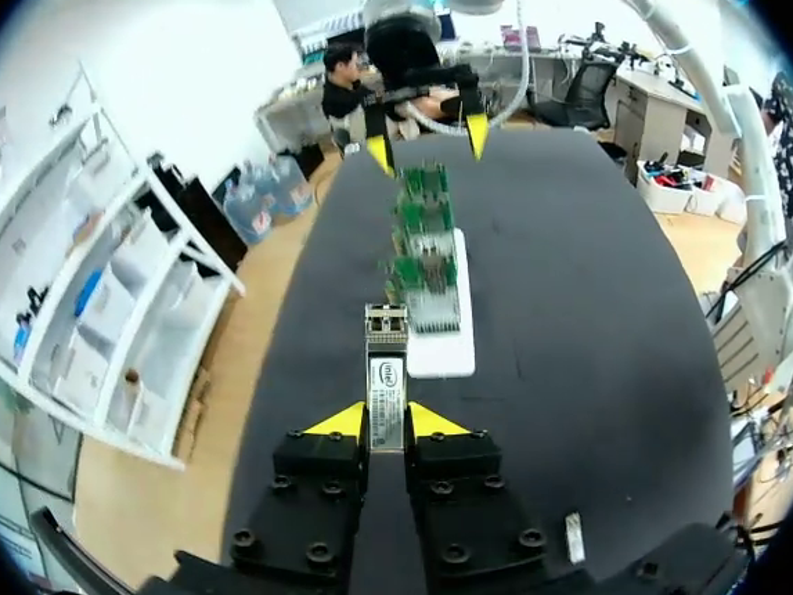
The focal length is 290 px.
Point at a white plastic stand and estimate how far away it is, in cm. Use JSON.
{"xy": [435, 354], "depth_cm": 33.8}
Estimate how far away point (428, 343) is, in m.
0.349
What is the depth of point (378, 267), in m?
0.454
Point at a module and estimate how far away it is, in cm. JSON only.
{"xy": [422, 274], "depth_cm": 25.0}
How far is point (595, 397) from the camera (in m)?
0.250
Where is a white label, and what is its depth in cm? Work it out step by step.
Position in the image: (386, 399)
Edge pixels: (368, 403), (403, 403)
Size in the image = 403 - 368 = 35 px
True size ~ 1.3 cm
Depth = focal length * true size / size in the image = 290 * 1.3 / 35 = 10.8 cm
